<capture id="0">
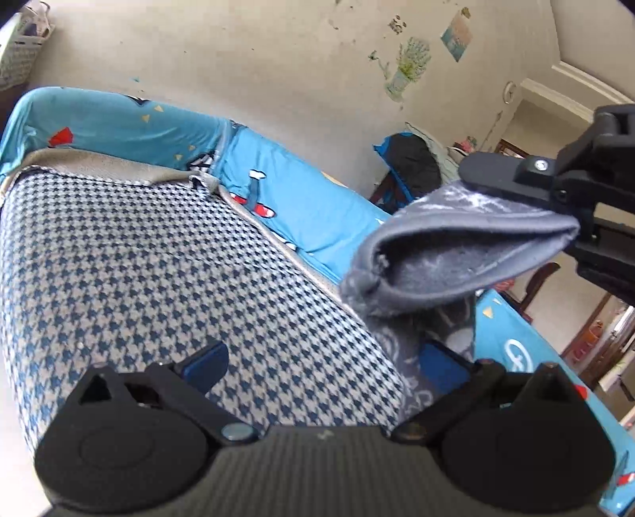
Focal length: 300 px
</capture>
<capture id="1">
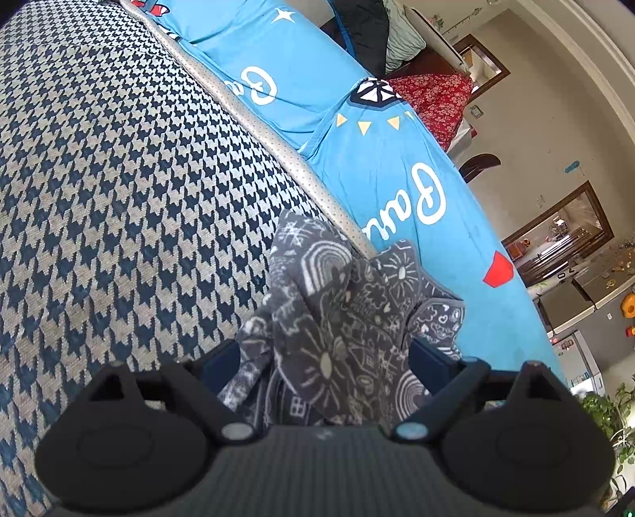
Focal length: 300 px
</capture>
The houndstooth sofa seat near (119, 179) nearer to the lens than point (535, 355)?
Yes

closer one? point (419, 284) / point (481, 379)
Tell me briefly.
Going with point (481, 379).

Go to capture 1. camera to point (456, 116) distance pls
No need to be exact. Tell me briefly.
Around 3 ft.

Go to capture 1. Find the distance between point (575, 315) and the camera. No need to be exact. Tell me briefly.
Roughly 5 ft.

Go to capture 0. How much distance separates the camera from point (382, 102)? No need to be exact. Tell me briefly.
Close to 5 ft.

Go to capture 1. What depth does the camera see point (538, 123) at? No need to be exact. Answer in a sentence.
I'd say 9 ft.

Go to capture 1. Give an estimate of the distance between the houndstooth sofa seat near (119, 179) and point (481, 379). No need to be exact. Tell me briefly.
Just about 1 ft.

